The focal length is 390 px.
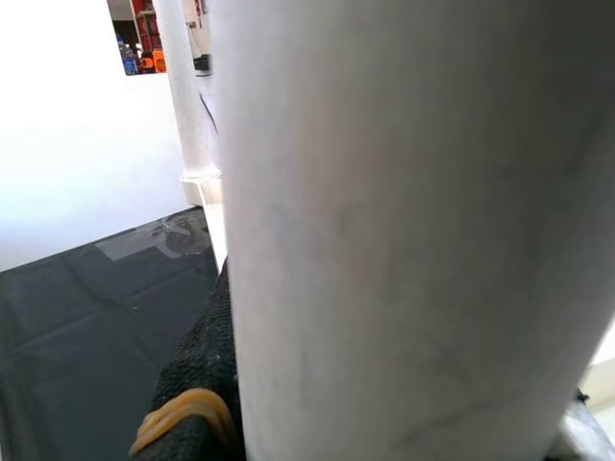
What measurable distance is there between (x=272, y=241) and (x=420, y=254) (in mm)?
21

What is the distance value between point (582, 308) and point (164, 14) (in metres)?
0.54

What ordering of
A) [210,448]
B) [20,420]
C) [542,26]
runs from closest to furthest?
1. [542,26]
2. [210,448]
3. [20,420]

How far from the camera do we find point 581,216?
49mm

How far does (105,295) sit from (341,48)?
1.611 feet

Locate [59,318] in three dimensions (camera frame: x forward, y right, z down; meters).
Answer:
(0.420, -0.274, 0.103)

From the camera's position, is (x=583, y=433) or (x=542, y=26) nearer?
(x=542, y=26)

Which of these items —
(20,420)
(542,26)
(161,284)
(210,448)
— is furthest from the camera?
(161,284)

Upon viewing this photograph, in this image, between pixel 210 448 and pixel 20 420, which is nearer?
pixel 210 448

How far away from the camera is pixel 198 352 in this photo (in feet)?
0.23

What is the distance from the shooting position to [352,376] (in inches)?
2.38

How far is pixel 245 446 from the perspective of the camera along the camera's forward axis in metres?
0.07

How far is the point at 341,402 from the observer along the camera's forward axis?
0.06m

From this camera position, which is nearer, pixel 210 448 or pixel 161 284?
pixel 210 448

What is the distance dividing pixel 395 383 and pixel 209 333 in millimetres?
35

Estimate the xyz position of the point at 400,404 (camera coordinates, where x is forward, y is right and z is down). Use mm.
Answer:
(61, 15, 29)

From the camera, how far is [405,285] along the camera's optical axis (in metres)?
0.05

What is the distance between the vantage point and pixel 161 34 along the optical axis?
0.48 metres

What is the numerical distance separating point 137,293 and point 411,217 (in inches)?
18.42

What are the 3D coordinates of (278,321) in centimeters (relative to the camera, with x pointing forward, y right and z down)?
(6.2, -0.5, 1.5)

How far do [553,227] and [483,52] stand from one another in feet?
0.08

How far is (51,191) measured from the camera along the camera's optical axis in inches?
36.46

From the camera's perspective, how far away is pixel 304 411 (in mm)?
66
